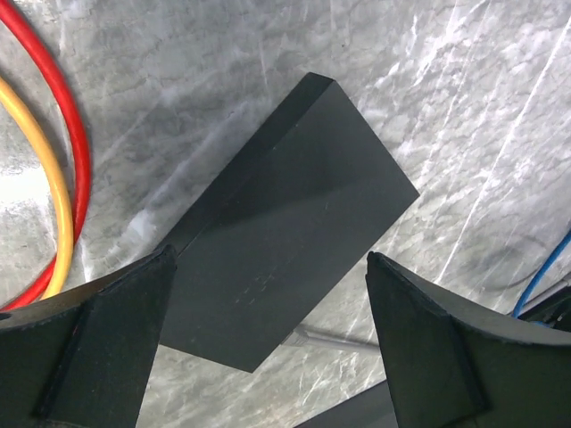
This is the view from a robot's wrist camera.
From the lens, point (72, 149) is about 144 mm away.
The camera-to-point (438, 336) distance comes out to 80 mm.
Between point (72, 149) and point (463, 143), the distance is 239 mm.
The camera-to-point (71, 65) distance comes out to 134 mm.
